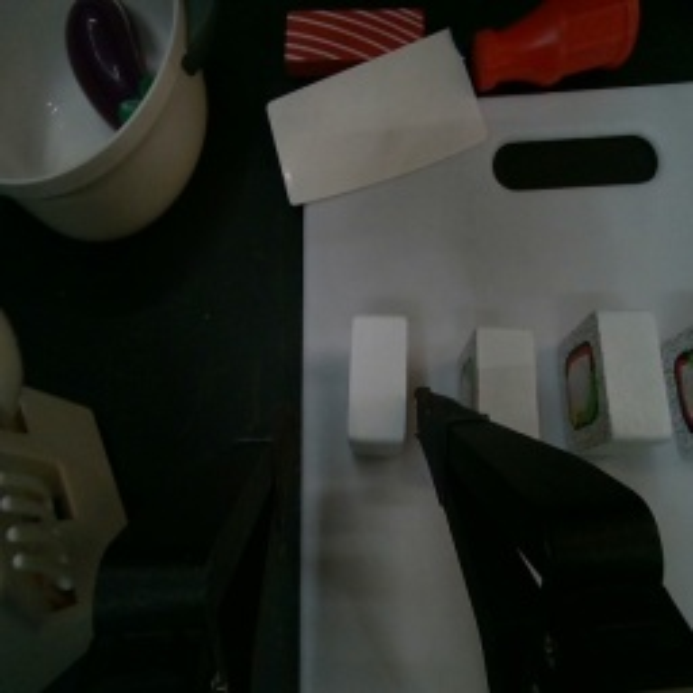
Estimate the camera's range to the spot at [309, 372]. It's roughly 19.0cm from the lens.
Estimate, in the real 3D scene, the distance from the spot at [236, 239] to the spot at [155, 342]. Best guess: 5.2cm.
What's the distance to the spot at [645, 299] from the camera position? About 18.5cm.
Give me the range from the camera to the spot at [155, 342]. The depth is 19.7cm.
How far off is the spot at [236, 239] from whoever took this picture? Somewhere near 20.5cm.
What distance is the spot at [491, 198] from the camera at? 20.0cm, roughly.
